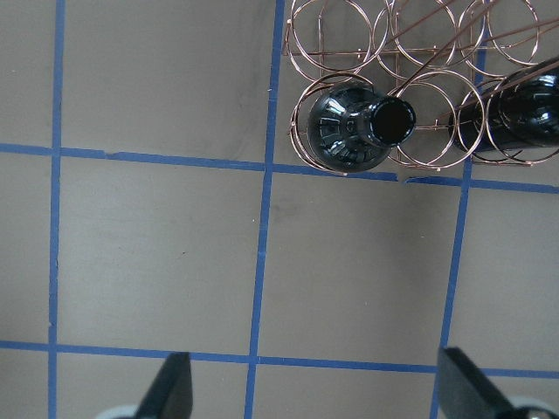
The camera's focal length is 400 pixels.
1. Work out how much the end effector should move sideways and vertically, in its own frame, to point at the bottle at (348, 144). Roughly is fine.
right 4 centimeters; up 9 centimeters
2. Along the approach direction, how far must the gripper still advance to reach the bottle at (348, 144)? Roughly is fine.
14 centimeters
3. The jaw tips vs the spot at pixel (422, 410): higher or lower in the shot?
higher
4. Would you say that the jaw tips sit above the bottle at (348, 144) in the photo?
no
